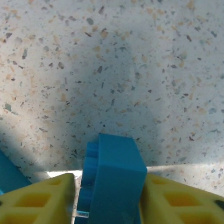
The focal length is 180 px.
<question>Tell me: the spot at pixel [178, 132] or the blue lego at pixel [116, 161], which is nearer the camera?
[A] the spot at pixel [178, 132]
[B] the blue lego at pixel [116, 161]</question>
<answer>B</answer>
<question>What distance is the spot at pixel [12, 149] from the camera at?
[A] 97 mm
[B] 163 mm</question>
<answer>A</answer>
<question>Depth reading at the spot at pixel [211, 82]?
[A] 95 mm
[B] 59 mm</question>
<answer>A</answer>
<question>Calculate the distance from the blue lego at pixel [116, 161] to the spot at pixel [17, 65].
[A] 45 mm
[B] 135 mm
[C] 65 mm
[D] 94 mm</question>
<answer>C</answer>
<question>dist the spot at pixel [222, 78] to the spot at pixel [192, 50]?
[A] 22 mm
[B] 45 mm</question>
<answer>A</answer>
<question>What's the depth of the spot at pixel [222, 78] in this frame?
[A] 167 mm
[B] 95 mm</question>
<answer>B</answer>
